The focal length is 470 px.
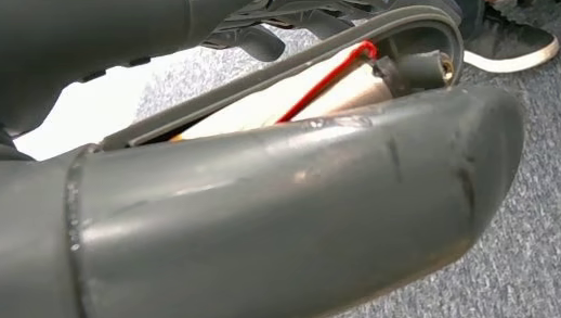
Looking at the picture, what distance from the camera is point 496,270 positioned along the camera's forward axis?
24.55 inches

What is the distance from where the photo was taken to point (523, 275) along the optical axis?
596 millimetres

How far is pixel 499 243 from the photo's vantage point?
2.089 feet

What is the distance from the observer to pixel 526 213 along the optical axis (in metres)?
0.628

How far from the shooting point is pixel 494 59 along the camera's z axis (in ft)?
2.438

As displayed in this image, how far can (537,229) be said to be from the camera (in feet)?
1.999

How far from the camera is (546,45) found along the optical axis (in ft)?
2.271

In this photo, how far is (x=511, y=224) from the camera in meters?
0.635
